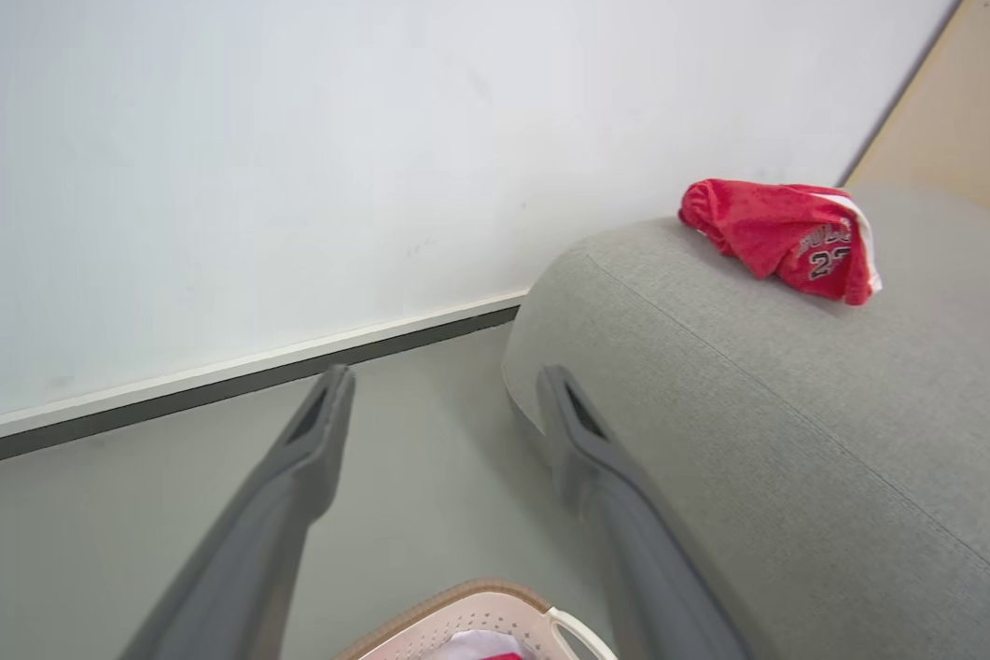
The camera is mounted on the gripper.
[request] I need to know whether the crumpled red garment located at (x=788, y=236) is too wide for fingers that open to 5.6 inches. Is it? Write 1 for yes and 0 for no.
[reply] 0
[request] Looking through the camera, how would the grey seat located at (x=770, y=435) have to move, left/right, up/down and forward/back, to end up at the crumpled red garment located at (x=788, y=236)?
[reply] Right by 2.0 inches / up by 6.9 inches / forward by 1.7 inches
